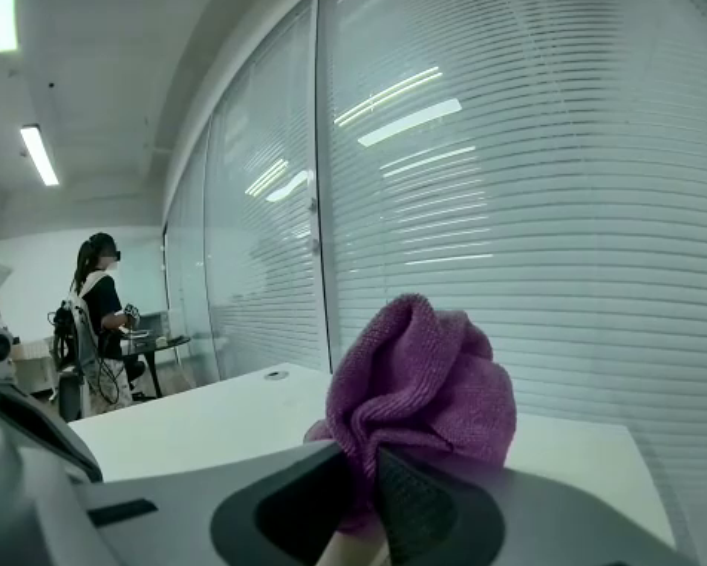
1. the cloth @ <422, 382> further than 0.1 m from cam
No
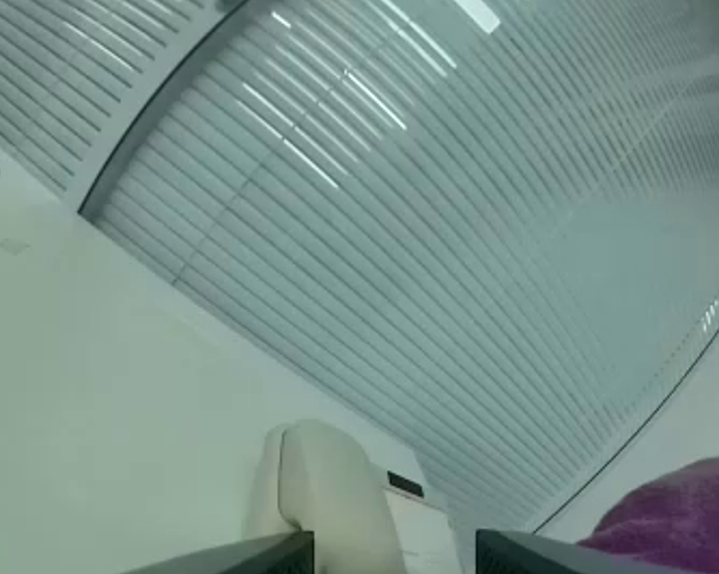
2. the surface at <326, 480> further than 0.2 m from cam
No
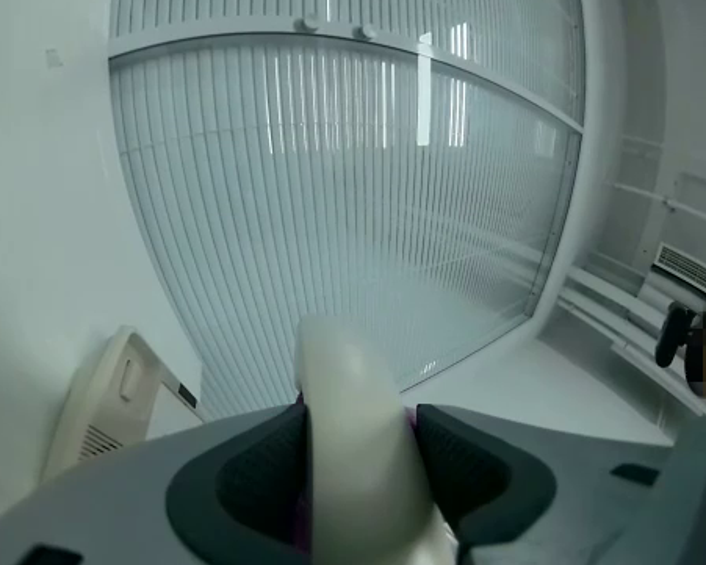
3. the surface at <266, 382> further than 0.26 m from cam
Yes
